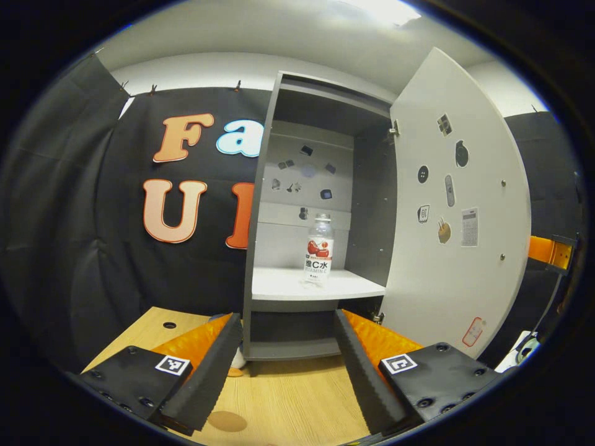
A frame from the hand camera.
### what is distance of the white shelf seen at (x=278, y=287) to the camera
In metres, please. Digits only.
0.432

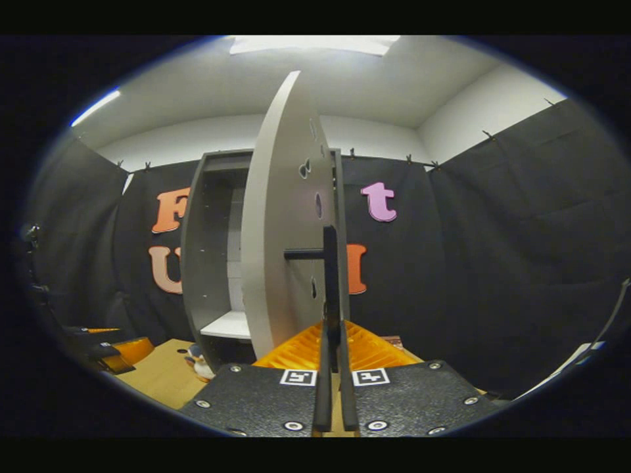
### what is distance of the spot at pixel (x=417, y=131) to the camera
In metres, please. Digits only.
1.732

